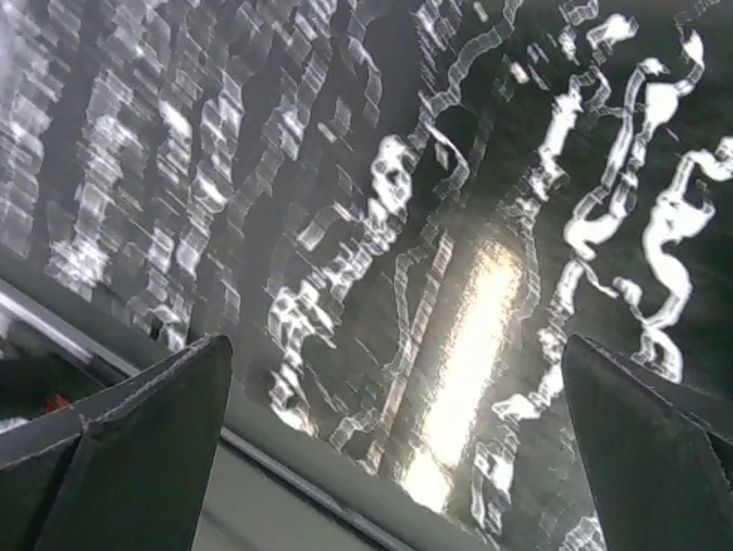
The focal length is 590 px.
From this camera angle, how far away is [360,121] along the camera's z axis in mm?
394

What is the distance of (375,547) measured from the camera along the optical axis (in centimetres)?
36.1

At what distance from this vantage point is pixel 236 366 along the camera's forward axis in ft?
1.440

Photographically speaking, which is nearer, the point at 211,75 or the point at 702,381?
the point at 702,381

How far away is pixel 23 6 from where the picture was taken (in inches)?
25.96

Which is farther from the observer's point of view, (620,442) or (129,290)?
(129,290)

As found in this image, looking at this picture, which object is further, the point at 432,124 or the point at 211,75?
the point at 211,75

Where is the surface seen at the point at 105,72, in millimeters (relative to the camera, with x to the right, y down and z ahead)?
(-246, -192, 563)

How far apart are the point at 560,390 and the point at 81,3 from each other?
587 mm

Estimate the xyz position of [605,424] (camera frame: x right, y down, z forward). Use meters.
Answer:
(0.049, 0.031, 0.118)

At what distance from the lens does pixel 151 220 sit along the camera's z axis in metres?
0.507

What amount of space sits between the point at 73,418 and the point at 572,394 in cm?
10.7

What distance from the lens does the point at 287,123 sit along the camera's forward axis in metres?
0.430

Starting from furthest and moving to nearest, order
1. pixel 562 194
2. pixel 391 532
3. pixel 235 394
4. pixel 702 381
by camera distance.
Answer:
pixel 235 394 > pixel 391 532 > pixel 562 194 > pixel 702 381

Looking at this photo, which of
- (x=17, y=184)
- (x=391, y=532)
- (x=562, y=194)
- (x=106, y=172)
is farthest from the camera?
(x=17, y=184)

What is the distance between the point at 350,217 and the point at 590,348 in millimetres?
275

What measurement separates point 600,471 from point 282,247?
327 millimetres

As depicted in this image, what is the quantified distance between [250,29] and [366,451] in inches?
12.97

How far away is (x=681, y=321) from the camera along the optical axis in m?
0.276

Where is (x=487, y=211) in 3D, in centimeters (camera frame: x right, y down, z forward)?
(7.1, -3.7, 33.8)

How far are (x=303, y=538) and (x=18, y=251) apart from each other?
1.451ft

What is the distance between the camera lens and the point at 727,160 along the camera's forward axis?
0.888 ft

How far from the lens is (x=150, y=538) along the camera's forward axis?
10.5 cm
